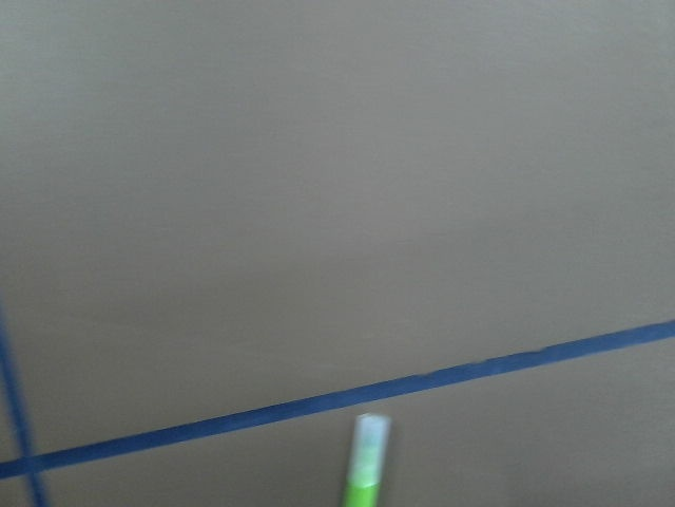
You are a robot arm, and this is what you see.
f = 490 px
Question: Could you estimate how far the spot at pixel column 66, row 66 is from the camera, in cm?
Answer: 27.3cm

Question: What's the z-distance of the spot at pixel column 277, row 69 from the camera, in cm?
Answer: 27.2cm

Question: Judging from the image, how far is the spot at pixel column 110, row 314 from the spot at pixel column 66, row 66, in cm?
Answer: 14.1cm

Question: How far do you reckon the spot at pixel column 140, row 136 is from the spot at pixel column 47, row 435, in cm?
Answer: 18.3cm

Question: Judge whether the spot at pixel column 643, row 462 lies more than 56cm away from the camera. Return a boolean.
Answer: False

